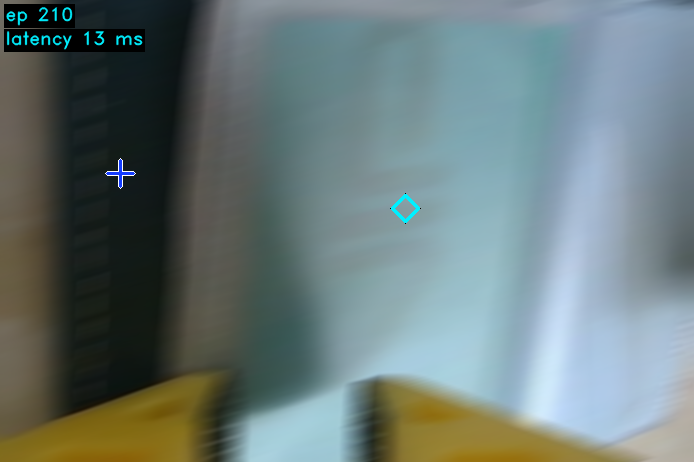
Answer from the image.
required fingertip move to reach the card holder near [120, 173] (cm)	2 to the left, 4 up, 0 forward
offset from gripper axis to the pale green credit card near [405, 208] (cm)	2 to the right, 2 up
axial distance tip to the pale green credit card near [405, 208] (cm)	2
